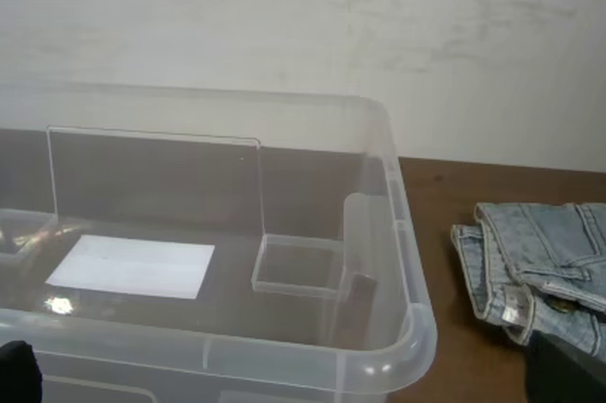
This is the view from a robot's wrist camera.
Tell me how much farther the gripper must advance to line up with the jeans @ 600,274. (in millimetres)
~221mm.
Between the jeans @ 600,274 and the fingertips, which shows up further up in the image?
The jeans @ 600,274.
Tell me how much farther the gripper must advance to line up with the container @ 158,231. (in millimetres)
~314mm.
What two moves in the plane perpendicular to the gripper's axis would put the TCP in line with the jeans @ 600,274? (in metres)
0.251m right and 0.128m down.
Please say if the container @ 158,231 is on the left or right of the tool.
Left.
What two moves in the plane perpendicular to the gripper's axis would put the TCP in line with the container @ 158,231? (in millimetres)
99mm left and 143mm down.
